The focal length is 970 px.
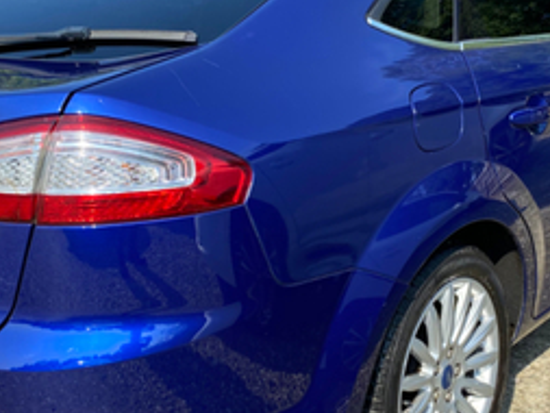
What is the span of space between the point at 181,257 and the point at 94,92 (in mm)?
358

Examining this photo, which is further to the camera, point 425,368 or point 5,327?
point 425,368

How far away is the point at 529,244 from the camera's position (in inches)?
111

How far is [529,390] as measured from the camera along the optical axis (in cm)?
332

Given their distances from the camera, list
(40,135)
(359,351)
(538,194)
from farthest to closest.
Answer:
(538,194), (359,351), (40,135)

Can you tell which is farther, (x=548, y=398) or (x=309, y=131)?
(x=548, y=398)

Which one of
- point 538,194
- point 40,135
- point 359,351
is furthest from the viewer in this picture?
point 538,194

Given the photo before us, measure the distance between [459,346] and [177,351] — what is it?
97cm

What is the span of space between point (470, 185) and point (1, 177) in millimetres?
1173

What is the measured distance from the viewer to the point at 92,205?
6.11 feet

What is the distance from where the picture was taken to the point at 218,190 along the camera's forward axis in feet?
6.25

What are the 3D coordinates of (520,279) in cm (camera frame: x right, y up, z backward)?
(74, -22, -289)

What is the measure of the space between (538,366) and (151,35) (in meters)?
2.08

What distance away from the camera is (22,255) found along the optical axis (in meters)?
1.91

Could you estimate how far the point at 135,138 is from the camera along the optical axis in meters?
1.87

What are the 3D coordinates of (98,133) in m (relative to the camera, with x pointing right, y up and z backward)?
(-0.33, 0.14, -1.85)

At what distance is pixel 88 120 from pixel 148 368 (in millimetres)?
495

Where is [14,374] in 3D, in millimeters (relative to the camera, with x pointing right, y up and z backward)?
(-500, -322, -1943)

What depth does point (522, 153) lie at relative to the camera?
2688 mm

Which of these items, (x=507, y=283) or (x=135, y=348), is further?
(x=507, y=283)

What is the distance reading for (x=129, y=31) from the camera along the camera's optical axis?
7.07ft

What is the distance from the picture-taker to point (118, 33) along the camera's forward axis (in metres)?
2.13

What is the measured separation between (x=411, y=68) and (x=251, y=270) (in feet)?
2.39
